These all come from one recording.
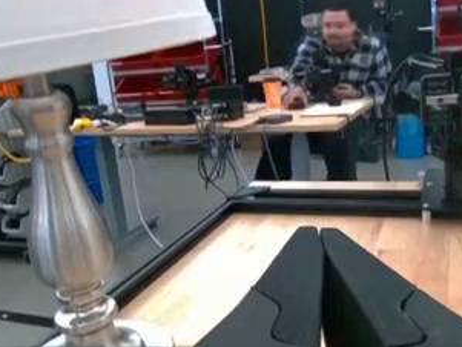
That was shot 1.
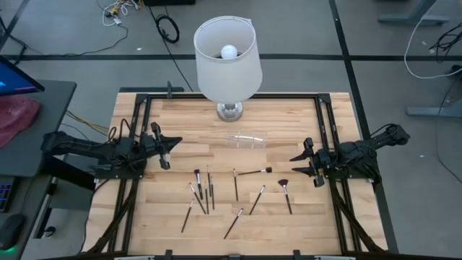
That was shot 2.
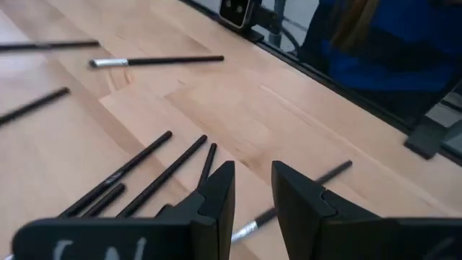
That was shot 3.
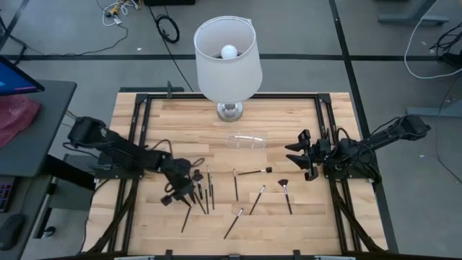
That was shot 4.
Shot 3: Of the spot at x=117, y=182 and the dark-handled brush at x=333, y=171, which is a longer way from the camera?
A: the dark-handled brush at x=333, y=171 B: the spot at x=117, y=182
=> A
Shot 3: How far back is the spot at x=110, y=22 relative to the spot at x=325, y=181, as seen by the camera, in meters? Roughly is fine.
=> 0.1 metres.
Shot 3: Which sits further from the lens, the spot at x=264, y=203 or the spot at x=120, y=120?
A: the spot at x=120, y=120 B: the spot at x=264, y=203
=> A
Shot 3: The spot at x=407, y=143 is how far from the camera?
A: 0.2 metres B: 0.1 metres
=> A
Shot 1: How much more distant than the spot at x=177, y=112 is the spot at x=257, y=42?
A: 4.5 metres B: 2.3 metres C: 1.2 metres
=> B
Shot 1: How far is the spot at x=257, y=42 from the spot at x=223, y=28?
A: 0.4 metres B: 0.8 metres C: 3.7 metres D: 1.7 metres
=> A
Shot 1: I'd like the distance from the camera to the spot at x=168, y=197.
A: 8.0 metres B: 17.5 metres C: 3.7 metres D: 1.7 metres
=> C
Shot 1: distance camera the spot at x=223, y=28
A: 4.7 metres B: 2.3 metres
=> A
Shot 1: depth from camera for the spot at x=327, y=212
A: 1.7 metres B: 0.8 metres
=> B
